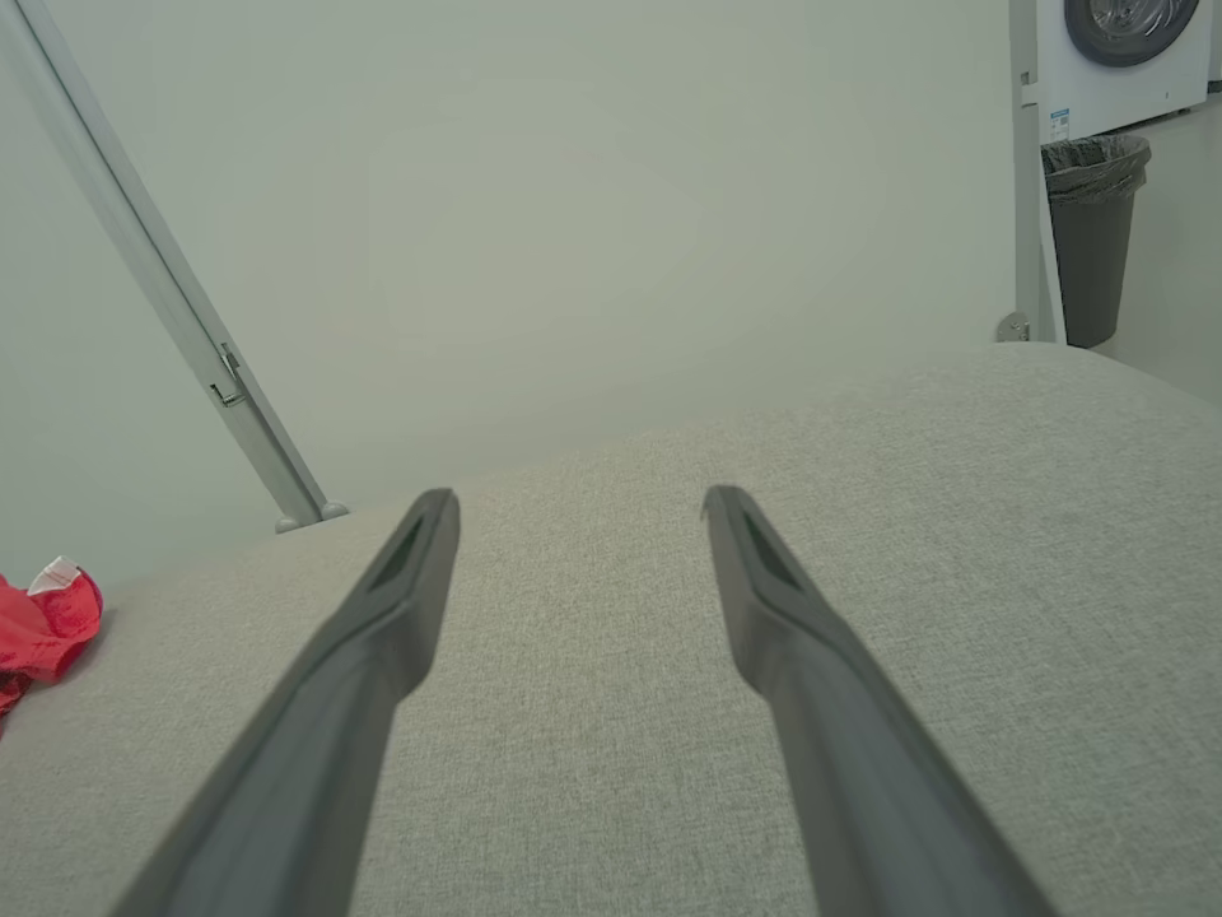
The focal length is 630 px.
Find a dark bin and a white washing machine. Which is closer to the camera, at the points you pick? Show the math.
Dark bin: at (1095, 167), depth ~ 85.8 cm
White washing machine: at (1123, 46), depth ~ 180.5 cm
Comparison: 85.8 < 180.5
Closer to the camera: dark bin
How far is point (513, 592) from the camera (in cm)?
33.2
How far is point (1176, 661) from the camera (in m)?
0.195
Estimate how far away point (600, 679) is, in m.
0.264
